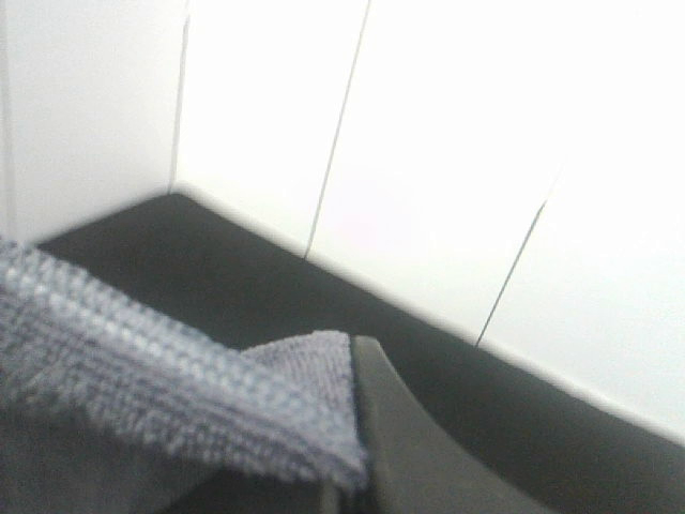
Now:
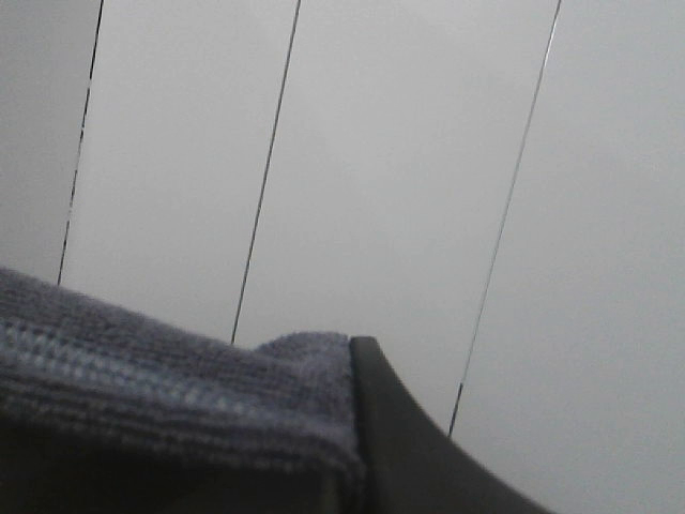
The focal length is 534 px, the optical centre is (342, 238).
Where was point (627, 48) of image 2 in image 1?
out of view
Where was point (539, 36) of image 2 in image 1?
out of view
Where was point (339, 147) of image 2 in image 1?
out of view
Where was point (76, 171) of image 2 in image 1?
out of view
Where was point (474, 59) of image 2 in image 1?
out of view
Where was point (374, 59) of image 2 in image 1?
out of view
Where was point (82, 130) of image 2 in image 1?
out of view
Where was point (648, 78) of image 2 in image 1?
out of view
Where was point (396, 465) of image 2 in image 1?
on the gripper
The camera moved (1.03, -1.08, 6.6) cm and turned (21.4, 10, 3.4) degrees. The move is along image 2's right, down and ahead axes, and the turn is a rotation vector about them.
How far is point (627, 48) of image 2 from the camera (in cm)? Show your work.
Match in image 1: out of view, so can't triangulate
Estimated depth ≈ 73.2 cm
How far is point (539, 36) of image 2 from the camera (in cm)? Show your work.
Match in image 1: out of view, so can't triangulate
Estimated depth ≈ 74.9 cm
